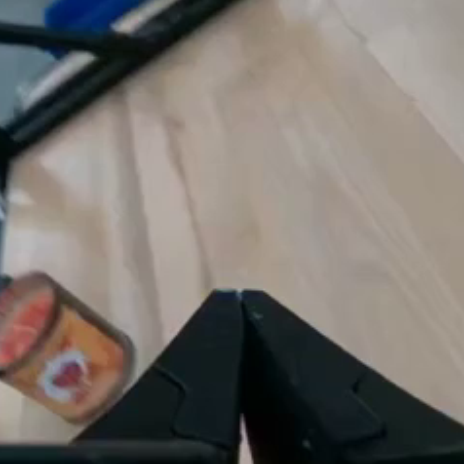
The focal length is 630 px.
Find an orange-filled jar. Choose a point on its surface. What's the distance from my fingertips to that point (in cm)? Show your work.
Where the fingertips would meet: pixel (234, 314), depth: about 10.9 cm
Orange-filled jar: pixel (49, 348), depth: about 40.9 cm
Forward = object depth - fingertip depth = 40.9 - 10.9 = 30.0 cm
Right of the fingertips: about -9.1 cm
Down from the fingertips: about 7.3 cm
Straight-line distance = sqrt(forward^2 + right^2 + down^2) = sqrt(30.0^2 + (-9.1)^2 + 7.3^2) = 32.2 cm
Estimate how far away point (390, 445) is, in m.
0.056
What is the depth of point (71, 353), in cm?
41.9
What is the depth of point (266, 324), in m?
0.088
